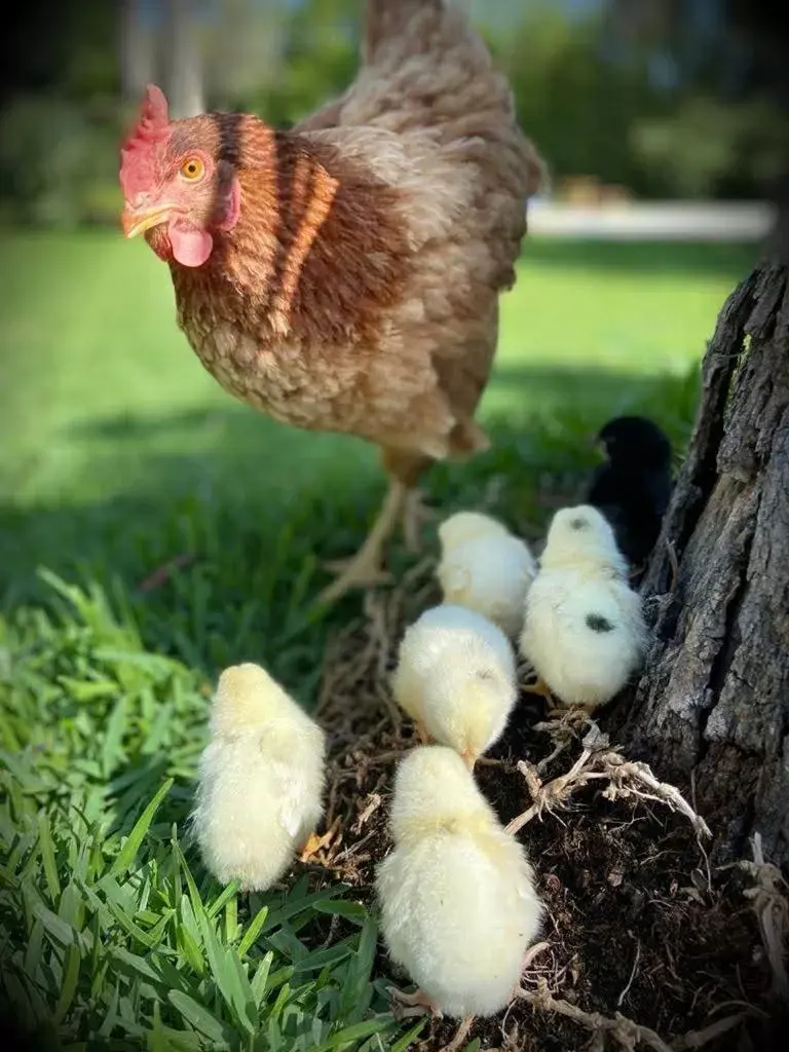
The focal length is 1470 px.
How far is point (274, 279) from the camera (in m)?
0.58
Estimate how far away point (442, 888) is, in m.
0.46
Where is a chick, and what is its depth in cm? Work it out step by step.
Position in the image: (453, 890)
Edge pixels: (428, 747), (466, 1031)
Size in the image = sqrt((466 - 428)^2 + (1031 - 747)^2) = 287 px
True size: about 9.0 cm
Depth = focal length * true size / size in the image = 1470 * 9.0 / 287 = 46.1 cm
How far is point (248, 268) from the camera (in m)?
0.57
